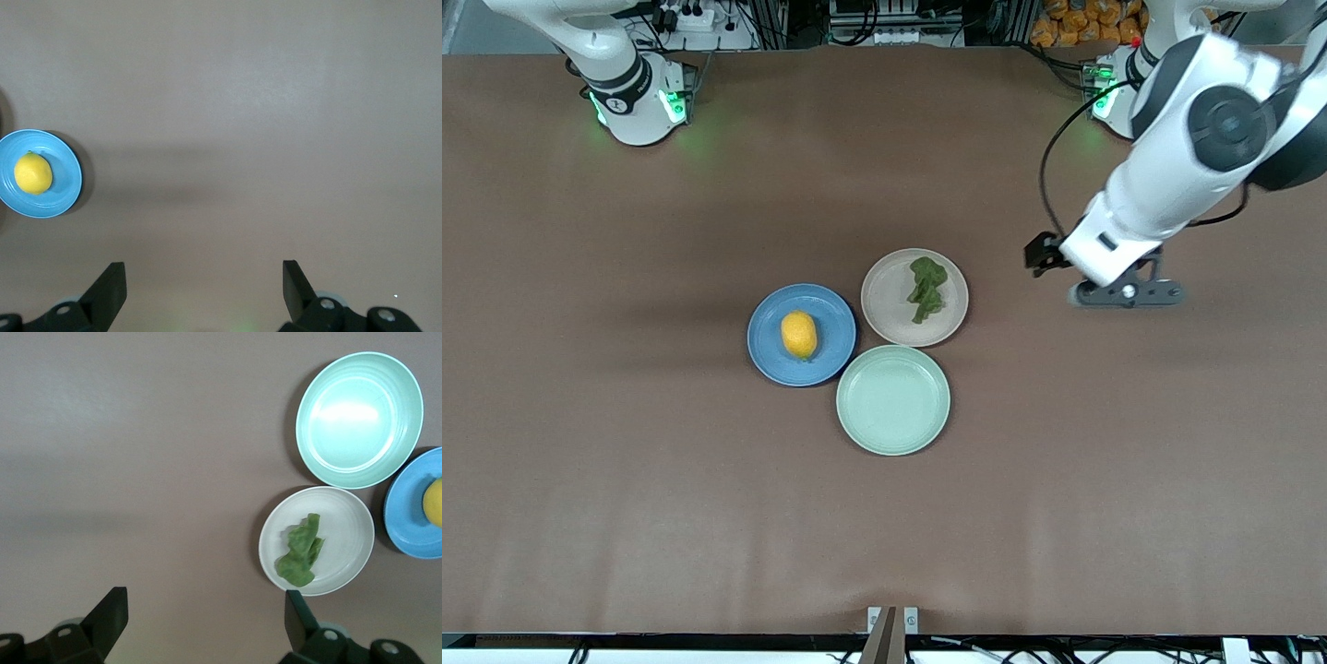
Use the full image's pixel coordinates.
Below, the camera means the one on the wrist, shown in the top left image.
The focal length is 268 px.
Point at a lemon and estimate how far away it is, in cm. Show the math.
Pixel: (33, 173)
Endpoints: (18, 159), (47, 188)
Apparent size = sqrt((47 - 18)^2 + (188 - 159)^2) = 41 px
True size: about 7.9 cm
Depth = focal length * true size / apparent size = 268 * 7.9 / 41 = 51.6 cm
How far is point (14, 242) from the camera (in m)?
0.628
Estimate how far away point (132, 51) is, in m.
0.549
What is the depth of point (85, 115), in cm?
57.3
